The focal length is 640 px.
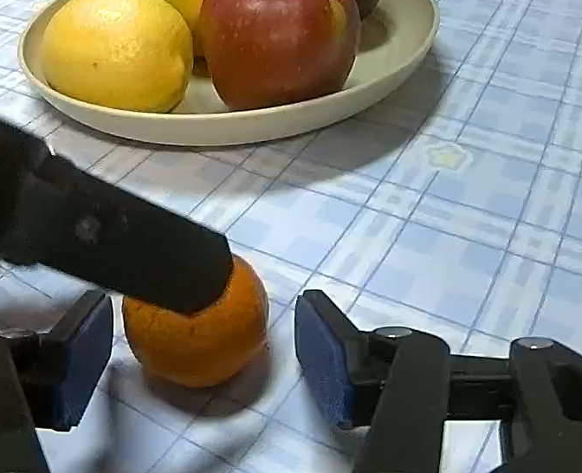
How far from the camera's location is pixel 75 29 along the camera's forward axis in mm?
233

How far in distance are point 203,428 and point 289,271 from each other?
0.194 ft

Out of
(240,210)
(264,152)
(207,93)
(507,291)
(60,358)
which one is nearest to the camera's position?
(60,358)

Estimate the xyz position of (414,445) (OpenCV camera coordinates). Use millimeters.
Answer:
(15, 24, 72)

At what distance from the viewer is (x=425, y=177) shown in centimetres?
22.9

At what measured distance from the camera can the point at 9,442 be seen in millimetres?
65

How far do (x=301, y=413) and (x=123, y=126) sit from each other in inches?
5.07

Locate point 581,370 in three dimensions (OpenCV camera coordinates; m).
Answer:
(0.042, 0.020, 0.085)

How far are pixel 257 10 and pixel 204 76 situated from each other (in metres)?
0.070

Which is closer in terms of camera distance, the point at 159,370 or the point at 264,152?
the point at 159,370

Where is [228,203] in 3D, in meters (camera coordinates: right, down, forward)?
(-0.022, -0.011, 0.224)

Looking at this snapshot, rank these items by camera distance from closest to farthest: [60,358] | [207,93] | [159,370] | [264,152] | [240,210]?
[60,358]
[159,370]
[240,210]
[264,152]
[207,93]

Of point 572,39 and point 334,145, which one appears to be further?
point 572,39

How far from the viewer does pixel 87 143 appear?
0.832ft

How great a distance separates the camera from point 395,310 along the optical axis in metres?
0.183

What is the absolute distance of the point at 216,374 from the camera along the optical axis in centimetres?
15.3

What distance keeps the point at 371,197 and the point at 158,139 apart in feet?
0.264

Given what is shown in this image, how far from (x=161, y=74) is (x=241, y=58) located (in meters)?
0.035

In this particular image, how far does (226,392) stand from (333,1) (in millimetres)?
142

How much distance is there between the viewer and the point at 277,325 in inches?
7.16

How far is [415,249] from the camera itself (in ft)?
0.660

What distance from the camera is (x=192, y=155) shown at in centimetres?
24.6

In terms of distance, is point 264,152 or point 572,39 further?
point 572,39
